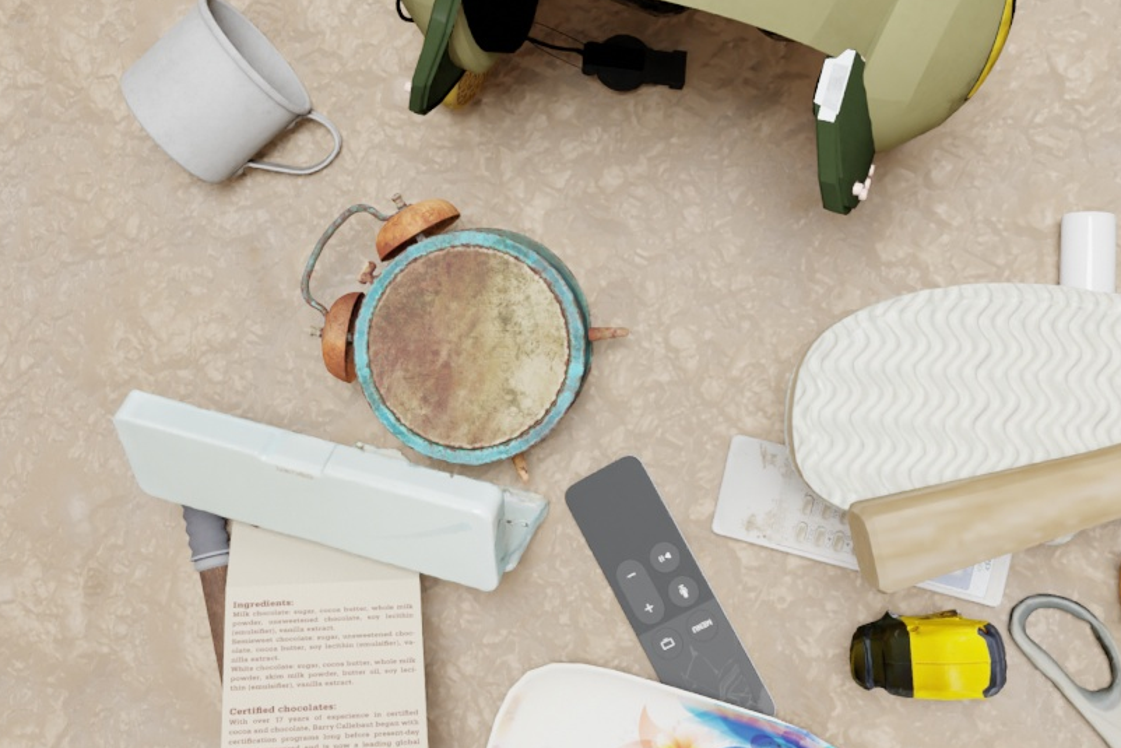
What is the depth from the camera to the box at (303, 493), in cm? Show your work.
Edges: (114, 427), (528, 545)
Physical span across the view ≈ 21.6 cm
Span in pixels = √((528 - 114)² + (545 - 427)²) = 430 px
Focal length ≈ 1280 px
Depth = focal length × physical span / span in pixels = 1280 × 21.6 / 430 = 64.3 cm
